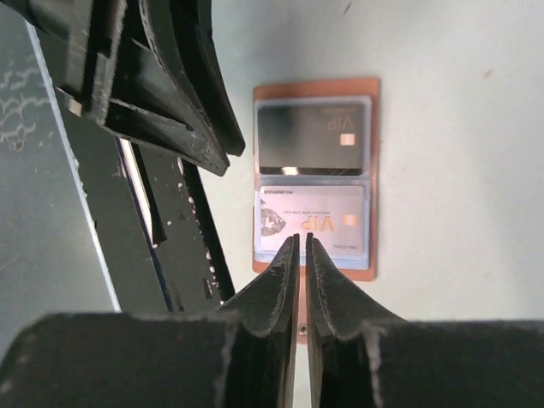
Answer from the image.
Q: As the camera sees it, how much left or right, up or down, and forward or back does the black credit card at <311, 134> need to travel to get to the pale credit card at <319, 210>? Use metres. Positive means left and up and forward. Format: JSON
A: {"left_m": -0.006, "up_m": -0.061, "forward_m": 0.004}
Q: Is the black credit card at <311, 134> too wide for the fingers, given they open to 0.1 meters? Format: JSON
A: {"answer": false}
